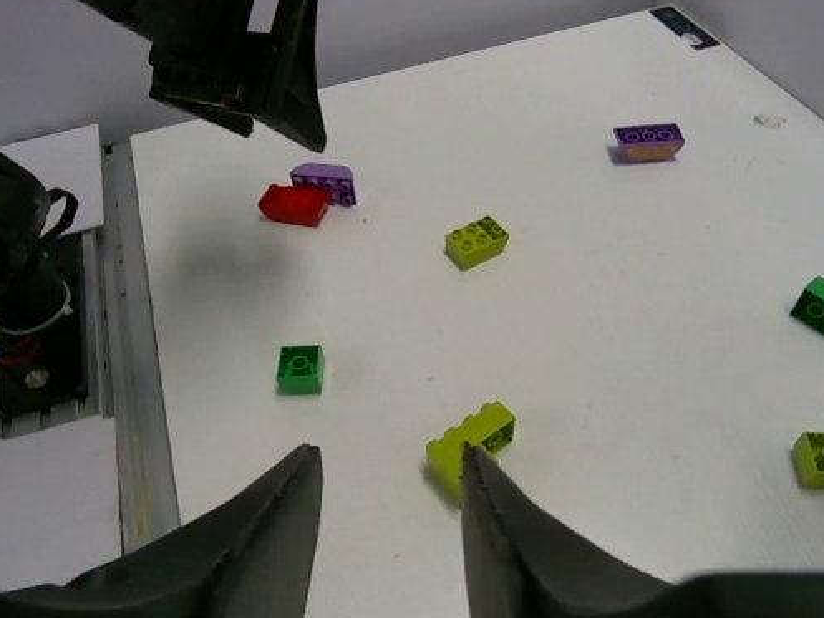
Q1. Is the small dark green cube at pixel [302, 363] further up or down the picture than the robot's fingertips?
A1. up

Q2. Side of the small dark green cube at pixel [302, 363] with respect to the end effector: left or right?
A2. left

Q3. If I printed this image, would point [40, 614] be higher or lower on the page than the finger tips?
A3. lower

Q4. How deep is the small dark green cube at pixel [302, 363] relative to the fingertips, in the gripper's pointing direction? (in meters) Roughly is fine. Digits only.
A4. 0.25

